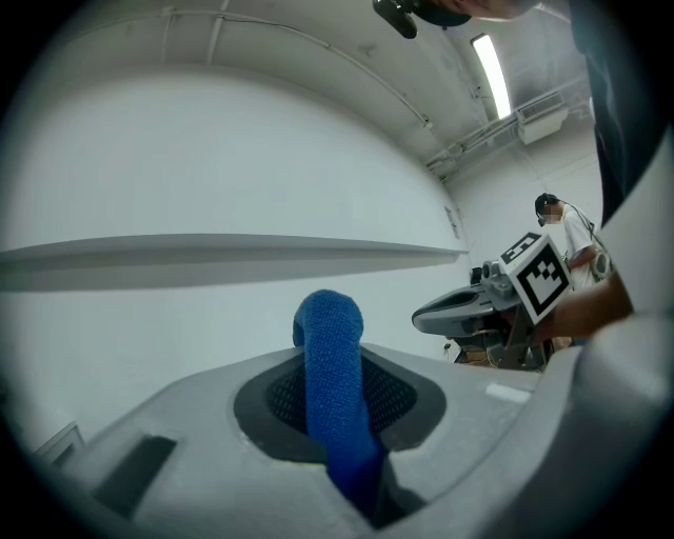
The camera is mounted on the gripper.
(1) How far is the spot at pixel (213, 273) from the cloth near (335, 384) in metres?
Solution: ~0.739 m.
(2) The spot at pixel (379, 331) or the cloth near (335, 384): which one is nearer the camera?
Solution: The cloth near (335, 384).
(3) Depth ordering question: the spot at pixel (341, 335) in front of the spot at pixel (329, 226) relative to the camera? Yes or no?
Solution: Yes.
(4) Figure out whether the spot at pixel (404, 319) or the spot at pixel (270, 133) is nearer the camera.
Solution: The spot at pixel (270, 133).
